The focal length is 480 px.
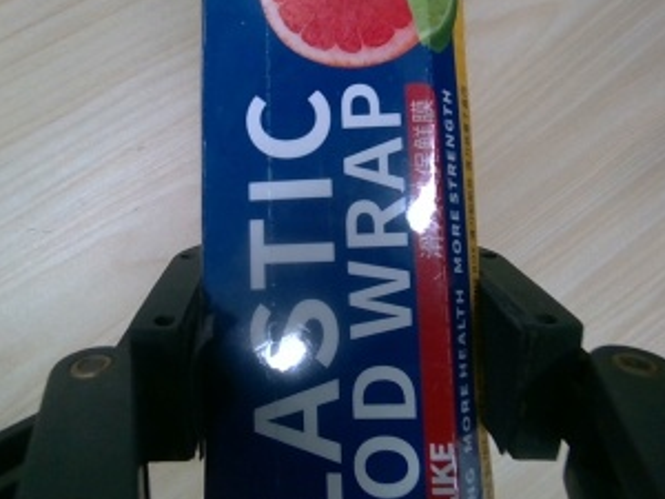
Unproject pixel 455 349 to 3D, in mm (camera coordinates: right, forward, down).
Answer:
(19, 78, 16)

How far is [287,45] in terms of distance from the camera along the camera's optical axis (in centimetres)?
8.2

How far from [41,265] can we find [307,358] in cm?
17.3

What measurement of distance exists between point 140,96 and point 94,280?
0.085m

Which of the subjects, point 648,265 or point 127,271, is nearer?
point 127,271

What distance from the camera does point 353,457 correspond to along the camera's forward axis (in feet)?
0.244

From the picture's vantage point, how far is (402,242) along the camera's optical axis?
79 millimetres

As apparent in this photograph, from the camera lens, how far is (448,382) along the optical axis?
7.7 centimetres

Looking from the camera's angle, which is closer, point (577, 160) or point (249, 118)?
point (249, 118)

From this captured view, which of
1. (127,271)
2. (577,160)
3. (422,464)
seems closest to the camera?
(422,464)

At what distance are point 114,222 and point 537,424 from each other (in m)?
0.188

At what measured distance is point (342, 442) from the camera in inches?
2.94

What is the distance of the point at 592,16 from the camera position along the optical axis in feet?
0.880

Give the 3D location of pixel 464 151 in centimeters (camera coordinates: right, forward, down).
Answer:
(2.2, 8.4, -1.7)

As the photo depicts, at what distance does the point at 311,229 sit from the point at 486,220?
194 millimetres

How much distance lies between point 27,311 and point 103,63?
11.4cm

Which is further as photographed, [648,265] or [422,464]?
[648,265]

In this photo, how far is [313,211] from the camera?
0.079m

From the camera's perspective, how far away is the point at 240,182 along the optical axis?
0.262ft

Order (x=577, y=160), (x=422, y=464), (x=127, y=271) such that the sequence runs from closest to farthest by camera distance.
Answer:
1. (x=422, y=464)
2. (x=127, y=271)
3. (x=577, y=160)

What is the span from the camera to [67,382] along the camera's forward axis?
0.201 feet

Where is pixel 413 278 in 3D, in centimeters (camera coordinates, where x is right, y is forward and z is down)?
(1.3, 7.9, 0.5)

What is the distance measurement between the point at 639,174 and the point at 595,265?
0.185 ft
